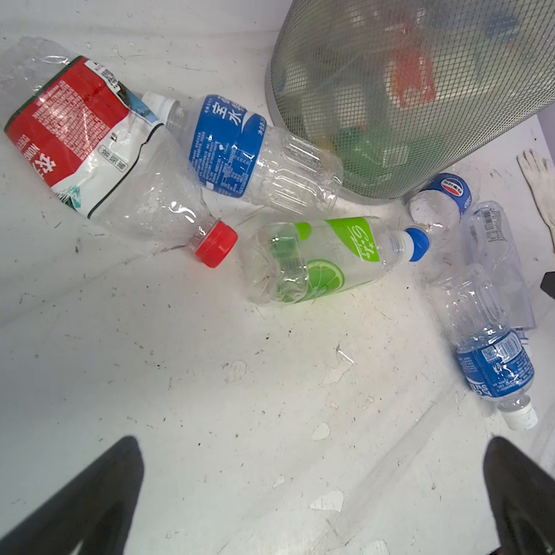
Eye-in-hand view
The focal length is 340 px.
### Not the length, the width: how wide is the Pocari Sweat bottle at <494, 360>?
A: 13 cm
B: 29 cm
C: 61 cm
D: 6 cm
D

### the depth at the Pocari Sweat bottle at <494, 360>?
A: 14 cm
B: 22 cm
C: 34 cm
C

